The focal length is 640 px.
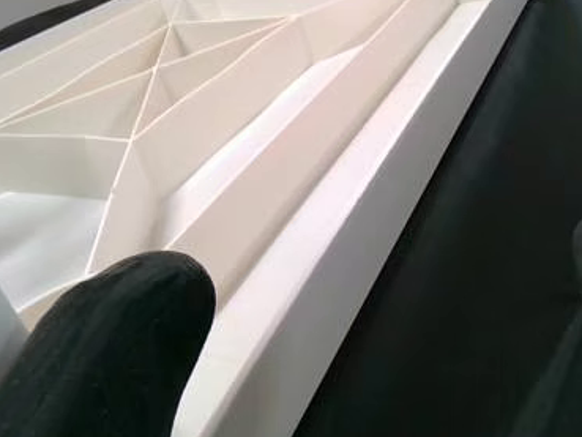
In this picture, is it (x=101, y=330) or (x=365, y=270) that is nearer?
(x=101, y=330)

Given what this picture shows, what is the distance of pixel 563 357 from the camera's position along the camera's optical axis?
0.176 m

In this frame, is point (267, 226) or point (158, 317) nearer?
point (158, 317)

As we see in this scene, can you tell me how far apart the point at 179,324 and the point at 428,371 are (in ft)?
0.358

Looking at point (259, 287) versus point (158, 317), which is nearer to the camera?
point (158, 317)

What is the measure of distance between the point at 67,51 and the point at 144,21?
0.290ft

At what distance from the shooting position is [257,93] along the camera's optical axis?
1.142ft

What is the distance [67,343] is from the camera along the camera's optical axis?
7.2 centimetres

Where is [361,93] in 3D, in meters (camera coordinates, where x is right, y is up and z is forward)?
(0.031, 0.055, 0.278)

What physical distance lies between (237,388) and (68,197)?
0.619 feet

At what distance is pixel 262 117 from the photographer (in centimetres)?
34.4

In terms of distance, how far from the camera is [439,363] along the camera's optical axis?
181mm

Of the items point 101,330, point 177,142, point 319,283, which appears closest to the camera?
point 101,330

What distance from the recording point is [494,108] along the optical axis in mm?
305

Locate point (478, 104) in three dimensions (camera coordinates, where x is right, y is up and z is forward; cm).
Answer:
(9.3, 5.6, 31.0)

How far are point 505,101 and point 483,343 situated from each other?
16.3 cm

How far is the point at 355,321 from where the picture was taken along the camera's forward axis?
199 millimetres

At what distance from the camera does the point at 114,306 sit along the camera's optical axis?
3.07 inches

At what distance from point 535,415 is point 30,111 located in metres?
0.294

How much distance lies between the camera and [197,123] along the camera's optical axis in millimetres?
304

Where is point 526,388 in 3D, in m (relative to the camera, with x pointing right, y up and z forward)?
(0.063, -0.046, 0.170)

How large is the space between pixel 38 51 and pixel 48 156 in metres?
0.173

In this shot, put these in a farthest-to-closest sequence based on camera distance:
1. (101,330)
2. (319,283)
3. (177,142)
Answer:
(177,142)
(319,283)
(101,330)
